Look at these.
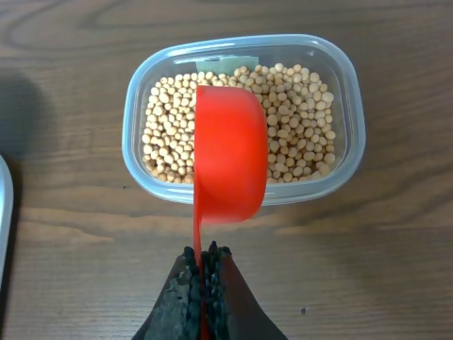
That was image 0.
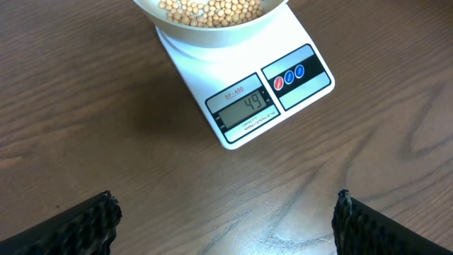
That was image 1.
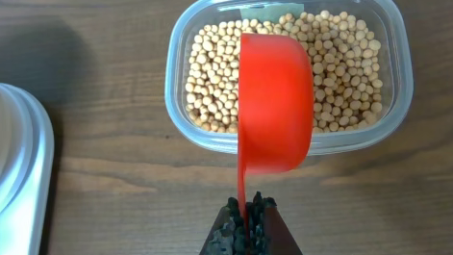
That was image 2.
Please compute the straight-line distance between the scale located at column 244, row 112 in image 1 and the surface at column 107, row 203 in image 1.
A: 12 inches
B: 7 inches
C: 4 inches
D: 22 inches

B

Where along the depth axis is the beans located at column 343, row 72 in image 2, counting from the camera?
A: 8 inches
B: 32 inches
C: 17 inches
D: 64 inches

A

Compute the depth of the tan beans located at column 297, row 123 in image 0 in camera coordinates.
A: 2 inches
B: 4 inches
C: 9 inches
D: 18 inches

C

